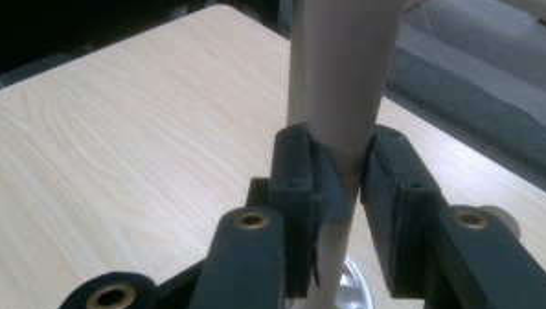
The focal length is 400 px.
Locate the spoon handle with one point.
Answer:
(352, 46)

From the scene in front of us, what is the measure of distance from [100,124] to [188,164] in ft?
0.413

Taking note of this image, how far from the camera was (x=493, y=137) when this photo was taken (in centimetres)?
155.9

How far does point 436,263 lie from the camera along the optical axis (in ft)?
0.239

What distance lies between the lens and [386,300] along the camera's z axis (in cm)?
35.9

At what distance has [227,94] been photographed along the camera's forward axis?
52.8 centimetres

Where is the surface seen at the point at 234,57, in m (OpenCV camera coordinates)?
(-0.055, -0.142, 0.582)

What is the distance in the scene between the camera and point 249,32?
2.054 ft

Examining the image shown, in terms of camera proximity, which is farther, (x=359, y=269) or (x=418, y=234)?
(x=359, y=269)

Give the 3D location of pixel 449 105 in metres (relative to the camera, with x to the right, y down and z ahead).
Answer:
(0.768, -0.211, 1.674)

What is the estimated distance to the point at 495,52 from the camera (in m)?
1.946

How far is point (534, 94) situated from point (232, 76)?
174.0cm

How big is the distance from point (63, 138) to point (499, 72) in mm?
1945

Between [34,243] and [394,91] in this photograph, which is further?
[394,91]

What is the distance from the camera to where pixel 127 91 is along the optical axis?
0.524 meters

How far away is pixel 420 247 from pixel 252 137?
40.9 centimetres

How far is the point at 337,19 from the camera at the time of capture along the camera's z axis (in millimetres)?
69

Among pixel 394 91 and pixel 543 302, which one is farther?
pixel 394 91
